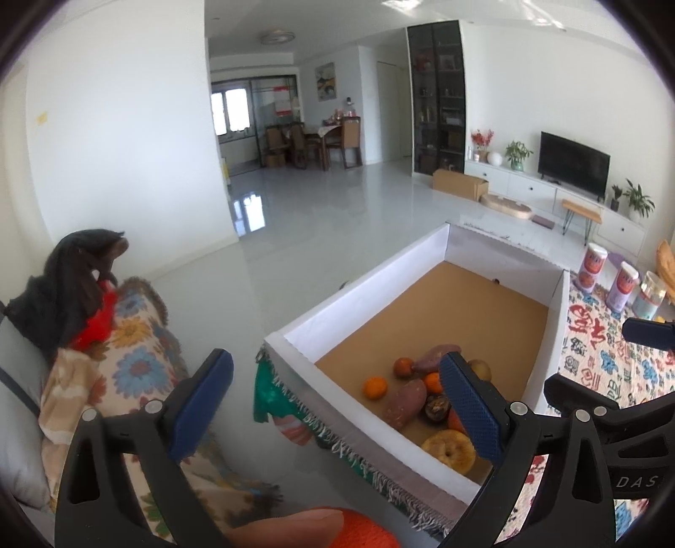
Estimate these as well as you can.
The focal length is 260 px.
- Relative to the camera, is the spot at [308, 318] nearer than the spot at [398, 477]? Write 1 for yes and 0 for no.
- 0
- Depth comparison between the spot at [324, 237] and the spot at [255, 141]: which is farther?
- The spot at [255, 141]
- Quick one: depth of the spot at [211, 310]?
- 1.35 metres
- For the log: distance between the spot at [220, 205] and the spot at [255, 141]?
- 3.92 metres
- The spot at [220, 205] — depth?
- 1.78 metres
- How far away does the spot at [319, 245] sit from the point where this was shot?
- 1.89 metres
